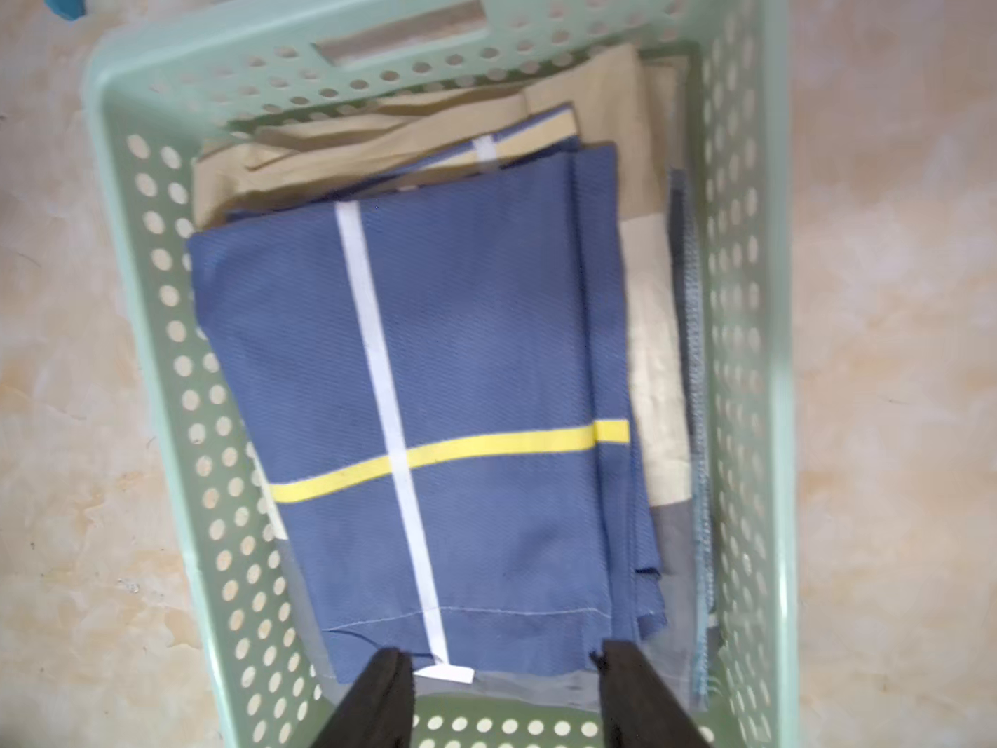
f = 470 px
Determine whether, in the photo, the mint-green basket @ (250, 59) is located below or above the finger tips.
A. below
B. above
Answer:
B. above
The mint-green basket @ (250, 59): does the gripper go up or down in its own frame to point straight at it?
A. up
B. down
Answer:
A. up
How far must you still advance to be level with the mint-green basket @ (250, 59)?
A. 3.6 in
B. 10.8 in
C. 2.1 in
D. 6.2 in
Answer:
D. 6.2 in
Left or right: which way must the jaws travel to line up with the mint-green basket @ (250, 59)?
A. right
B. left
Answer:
B. left
